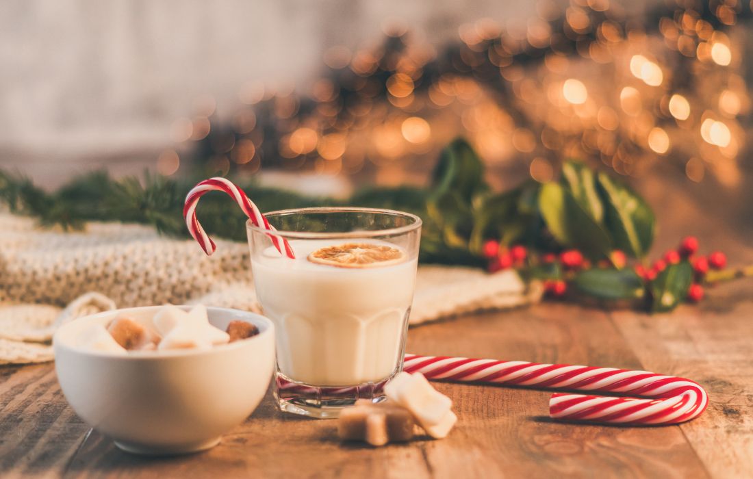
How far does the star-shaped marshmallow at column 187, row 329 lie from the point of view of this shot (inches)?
approximately 19.2 inches
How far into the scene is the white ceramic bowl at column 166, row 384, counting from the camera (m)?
approximately 0.475 metres
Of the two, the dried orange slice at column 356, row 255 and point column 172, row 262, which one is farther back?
point column 172, row 262
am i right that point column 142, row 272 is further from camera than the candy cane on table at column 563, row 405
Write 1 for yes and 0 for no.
1
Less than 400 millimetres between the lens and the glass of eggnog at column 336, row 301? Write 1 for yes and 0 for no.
0
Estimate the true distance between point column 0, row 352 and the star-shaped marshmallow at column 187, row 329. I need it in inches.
approximately 6.6 inches
